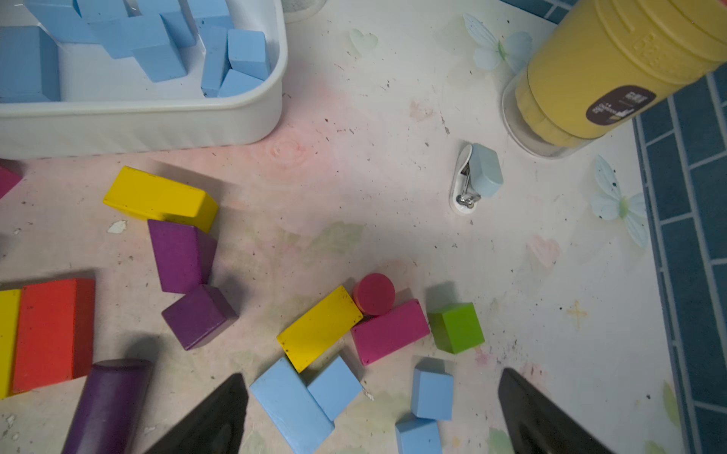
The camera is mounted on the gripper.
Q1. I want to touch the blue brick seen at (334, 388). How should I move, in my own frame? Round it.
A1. 3 centimetres left / 9 centimetres down / 6 centimetres forward

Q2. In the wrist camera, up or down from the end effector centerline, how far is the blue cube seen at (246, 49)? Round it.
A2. 12 centimetres up

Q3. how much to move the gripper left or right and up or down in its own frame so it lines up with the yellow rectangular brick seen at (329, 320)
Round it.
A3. 3 centimetres left / 6 centimetres down

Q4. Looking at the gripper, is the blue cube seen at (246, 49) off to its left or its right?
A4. left

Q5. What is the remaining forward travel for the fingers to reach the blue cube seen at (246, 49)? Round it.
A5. 20 centimetres

